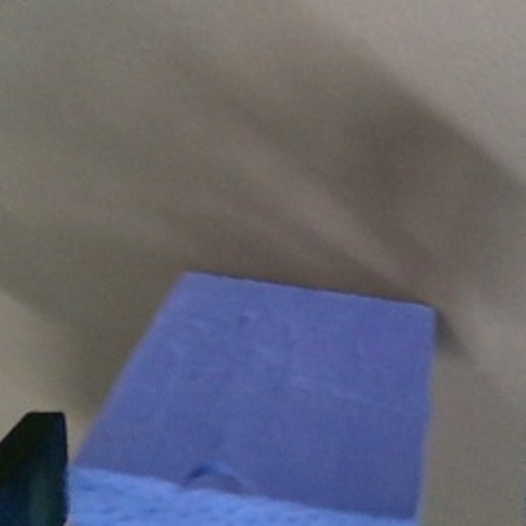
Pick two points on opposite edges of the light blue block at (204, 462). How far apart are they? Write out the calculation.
Physical size ≈ 5.7 cm
Edge pixels: (81, 449), (419, 485)
Size in pixels = √((419 - 81)² + (485 - 449)²) = 340 px
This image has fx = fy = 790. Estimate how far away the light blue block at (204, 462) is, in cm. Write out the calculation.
Distance from the camera = focal length · physical size / size in pixels = 790 · 5.7 / 340 = 13.2 cm
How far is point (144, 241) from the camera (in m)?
0.179
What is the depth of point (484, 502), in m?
0.198
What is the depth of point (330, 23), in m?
0.153
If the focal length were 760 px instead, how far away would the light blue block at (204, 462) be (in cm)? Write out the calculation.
Distance from the camera = focal length · physical size / size in pixels = 760 · 5.7 / 340 = 12.7 cm
